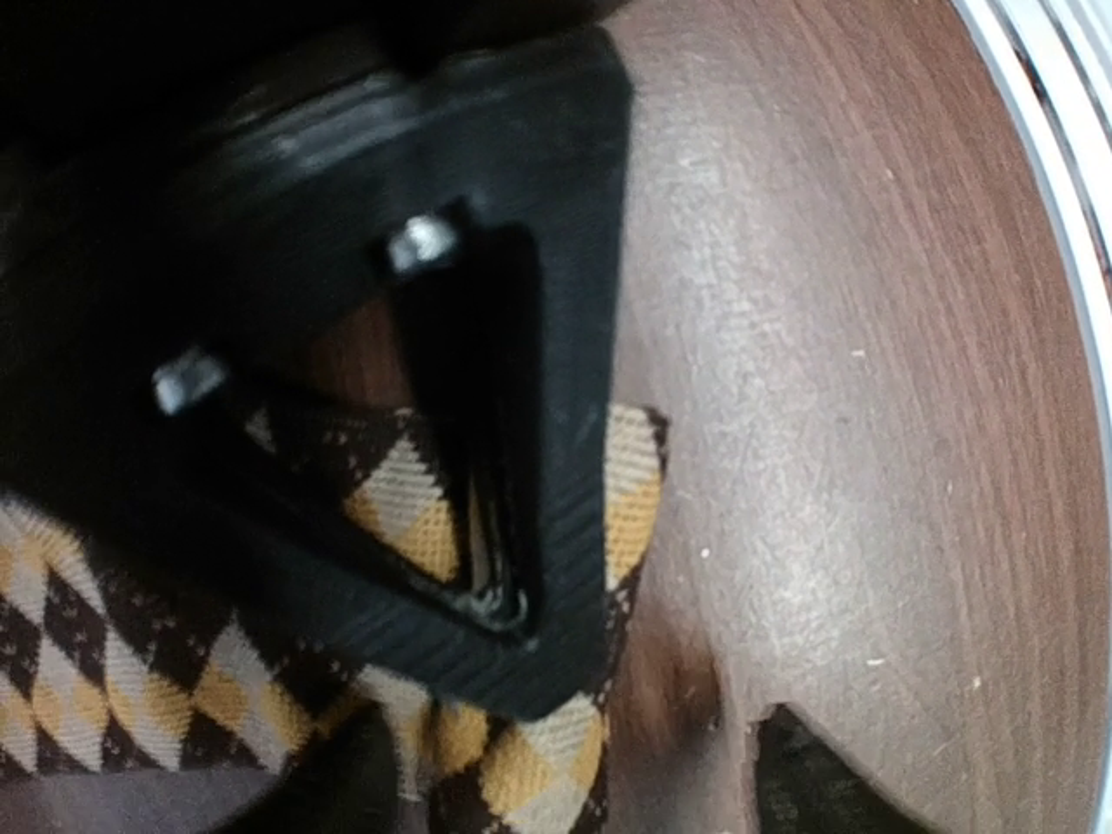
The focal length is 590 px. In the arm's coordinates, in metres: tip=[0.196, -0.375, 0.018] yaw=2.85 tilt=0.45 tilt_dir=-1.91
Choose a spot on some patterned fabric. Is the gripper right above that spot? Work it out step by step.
Patterned fabric: pixel (125, 673)
Where the gripper would land: (577, 738)
Error right in the picture ≈ -0.096 m
Error up in the picture ≈ 0.001 m
Picture right, in the arm's axes = (cos(yaw), sin(yaw)) = (cos(2.85), sin(2.85)) = (-0.958, 0.287)
Picture up, in the arm's axes = (-sin(yaw), cos(yaw)) = (-0.287, -0.958)
Move = error right × picture right + error up × picture up = -0.096 × (-0.958, 0.287) + 0.001 × (-0.287, -0.958) = (0.092, -0.029) m
Goal = tip + move = (0.196, -0.375) + (0.092, -0.029) = (0.288, -0.404) m
Distance to move = √(0.092² + (-0.029)²) = 0.096 m
Lined up (within 0.02 m)? 0.096 ≥ 0.02, so no
